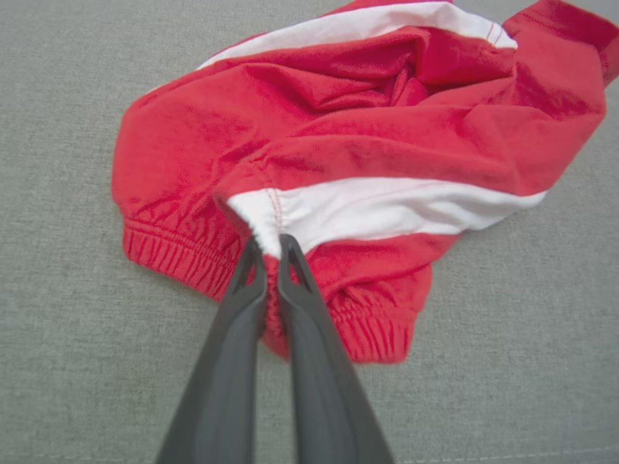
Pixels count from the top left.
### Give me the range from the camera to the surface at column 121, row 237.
about 0.147 m

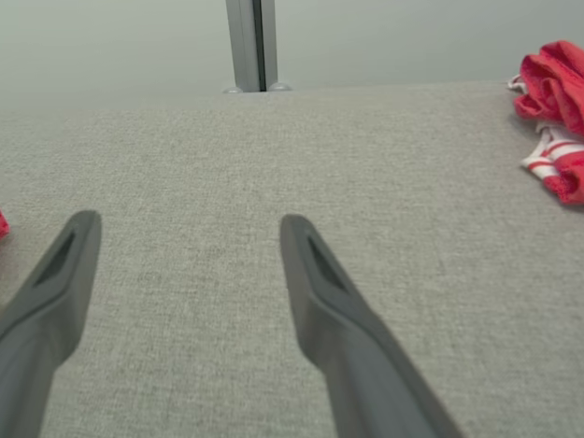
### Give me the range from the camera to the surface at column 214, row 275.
about 0.213 m

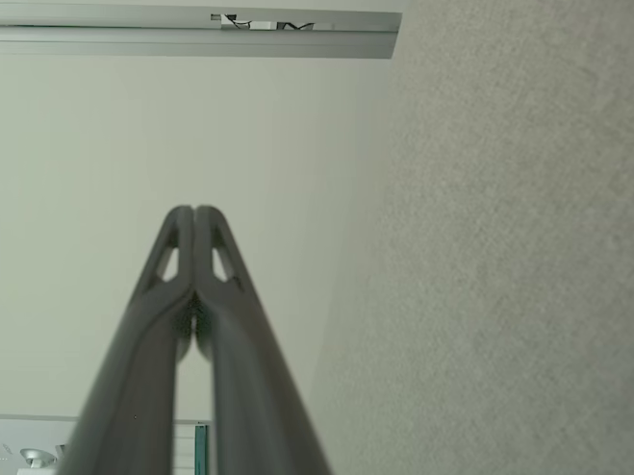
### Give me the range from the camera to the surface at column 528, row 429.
about 0.229 m

